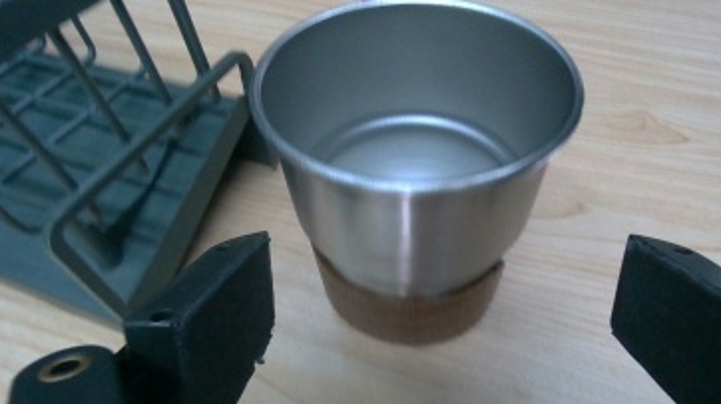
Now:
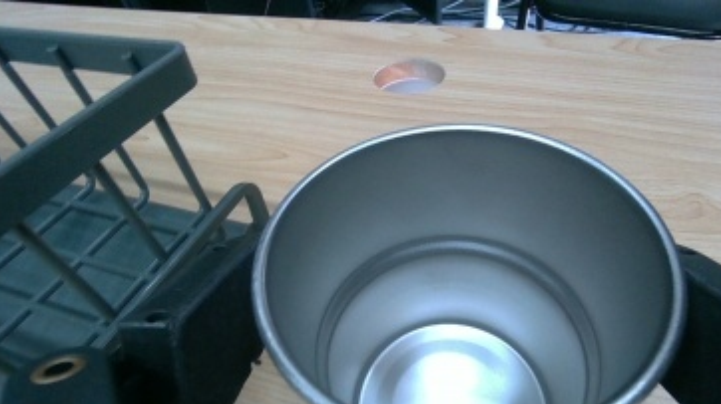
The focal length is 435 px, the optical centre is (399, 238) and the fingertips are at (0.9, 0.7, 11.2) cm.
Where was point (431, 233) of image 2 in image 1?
[400, 107]
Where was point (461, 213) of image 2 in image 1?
[426, 81]
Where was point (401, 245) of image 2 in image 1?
[375, 116]
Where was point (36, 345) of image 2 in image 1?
[39, 188]
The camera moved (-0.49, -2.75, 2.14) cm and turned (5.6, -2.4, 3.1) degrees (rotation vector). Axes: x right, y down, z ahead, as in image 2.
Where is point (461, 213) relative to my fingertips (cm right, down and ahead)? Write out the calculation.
In image 1: (426, 81)
Lens distortion: small
With the camera's turn undone = (426, 81) rotated by (-5.6, 2.4, -3.1) degrees = (436, 125)
Parallax in y = 125 − 213 = -88 px
Pixels from centre = 125 − 238 = -113 px
Depth = (focal length × move down − pixels from centre × move ahead) / parallax = (435 × (-2.75) − (-113) × 2.14) / (-88) = (-1196.25 − (-241.82)) / (-88) = -954.43 / (-88) = 10.8 cm
Right of the camera = (x − centre x) × depth / focal length = (461 − 399) × 10.8 / 435 = 1.5 cm
Down from the camera = (y − centre y) × depth / focal length = (213 − 238) × 10.8 / 435 = -0.6 cm
From the fingertips = (right, down, depth) − fingertips = (1.5, -0.6, 10.8) − (0.9, 0.7, 11.2) = (0.6, -1.3, -0.4) cm
Between the fingers? maybe
